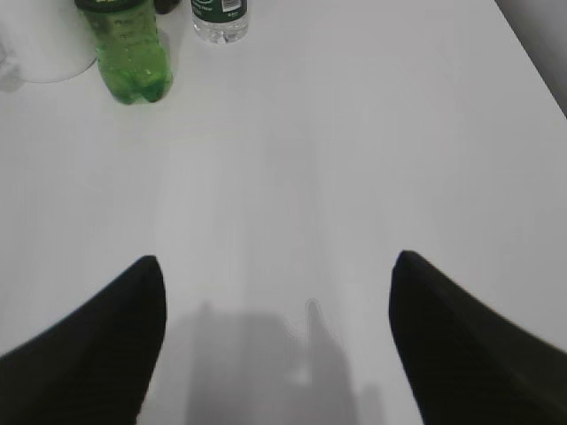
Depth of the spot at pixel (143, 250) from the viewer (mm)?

307 millimetres

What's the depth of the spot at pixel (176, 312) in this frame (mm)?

282 millimetres

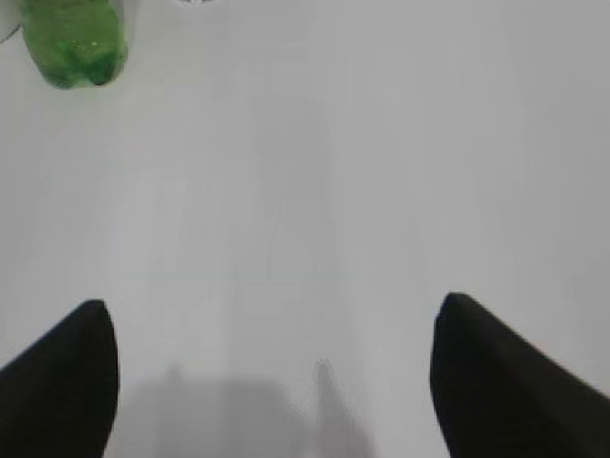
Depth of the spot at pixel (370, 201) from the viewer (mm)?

344 millimetres

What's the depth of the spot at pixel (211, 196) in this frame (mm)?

341 millimetres

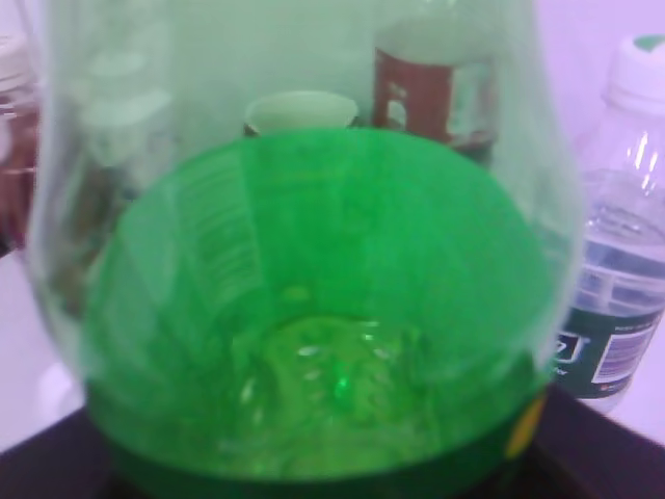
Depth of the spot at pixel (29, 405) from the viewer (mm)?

252 millimetres

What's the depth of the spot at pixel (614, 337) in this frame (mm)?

192 millimetres

